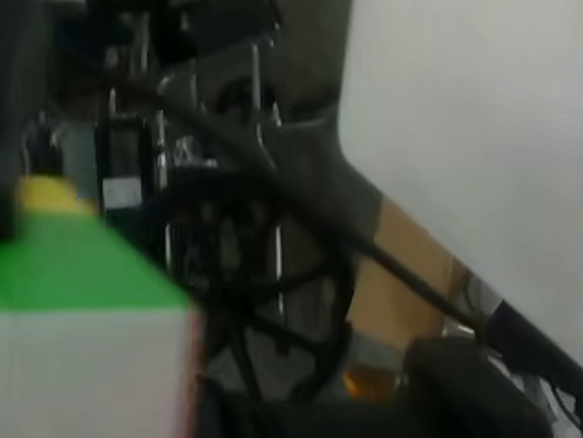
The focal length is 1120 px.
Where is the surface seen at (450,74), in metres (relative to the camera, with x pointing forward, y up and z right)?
(0.474, 0.060, 0.066)

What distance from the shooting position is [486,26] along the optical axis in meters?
0.446

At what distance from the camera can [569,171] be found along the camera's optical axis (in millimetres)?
407

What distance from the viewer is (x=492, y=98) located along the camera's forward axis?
44.7cm

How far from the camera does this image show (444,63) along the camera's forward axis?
1.565 ft

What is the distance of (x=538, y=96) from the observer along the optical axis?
1.371 ft

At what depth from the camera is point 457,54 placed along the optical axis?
467mm

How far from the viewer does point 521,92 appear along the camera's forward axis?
0.428 metres

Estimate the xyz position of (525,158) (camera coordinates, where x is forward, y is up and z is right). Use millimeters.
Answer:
(430, 23, 88)

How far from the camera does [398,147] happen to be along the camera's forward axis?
1.702ft

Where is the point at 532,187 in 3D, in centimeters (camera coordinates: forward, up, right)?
(42.9, 1.2, 9.1)

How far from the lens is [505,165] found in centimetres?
44.4
